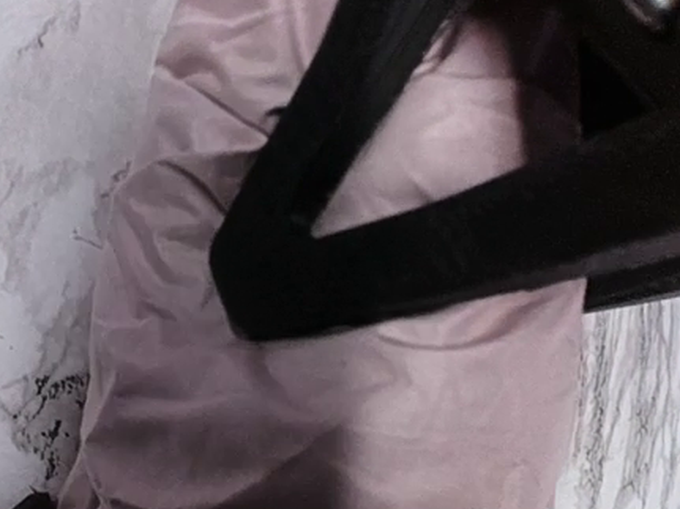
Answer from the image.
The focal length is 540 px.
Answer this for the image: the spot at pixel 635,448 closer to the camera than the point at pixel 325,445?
No
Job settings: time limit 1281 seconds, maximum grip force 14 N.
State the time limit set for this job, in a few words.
1281 seconds
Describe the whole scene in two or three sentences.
A wrinkled, dusty pink piece of fabric lies on a white and grey marble-patterned surface. A black, angular gripper-like part reaches in from the upper right and covers part of the fabric.
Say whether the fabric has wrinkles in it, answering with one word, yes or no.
Yes
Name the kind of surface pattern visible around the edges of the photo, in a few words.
White and grey marble pattern
